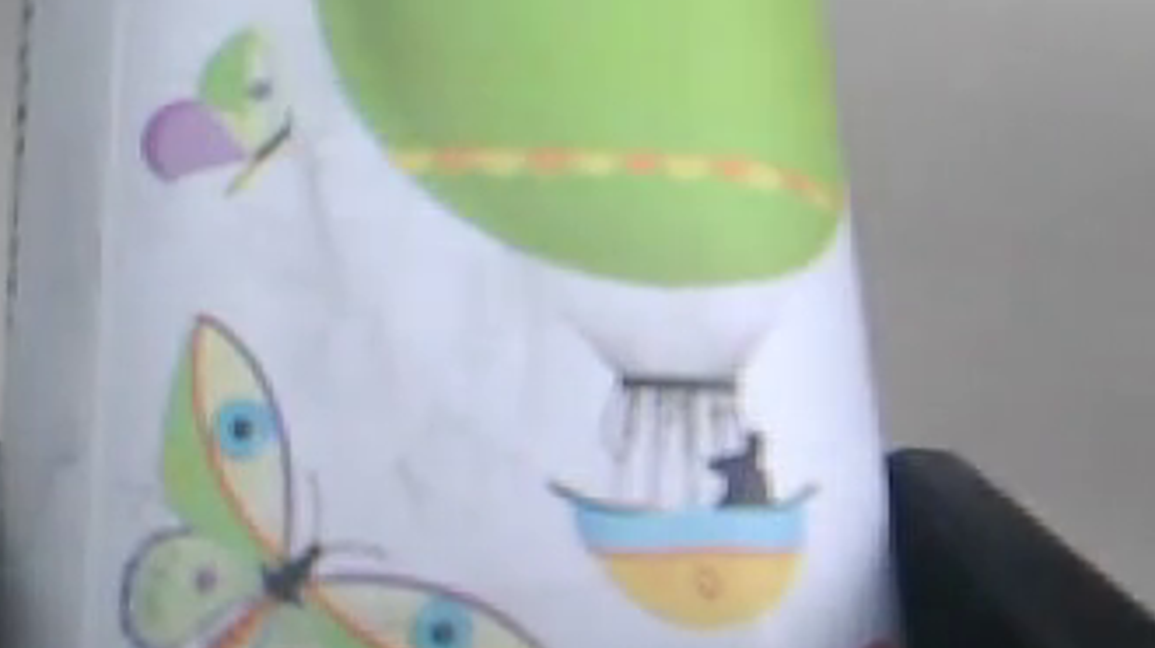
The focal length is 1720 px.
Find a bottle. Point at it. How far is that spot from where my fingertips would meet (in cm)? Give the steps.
Where the fingertips would meet: pixel (460, 579), depth: about 12.0 cm
Bottle: pixel (449, 632), depth: about 8.7 cm
Forward = object depth - fingertip depth = 8.7 - 12.0 = -3.3 cm
Right of the fingertips: about -0.1 cm
Down from the fingertips: about -0.7 cm
Distance = sqrt(forward^2 + right^2 + down^2) = sqrt((-3.3)^2 + (-0.1)^2 + (-0.7)^2) = 3.4 cm
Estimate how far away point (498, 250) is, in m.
0.094
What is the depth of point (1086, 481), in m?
0.294
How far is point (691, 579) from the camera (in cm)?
8.9
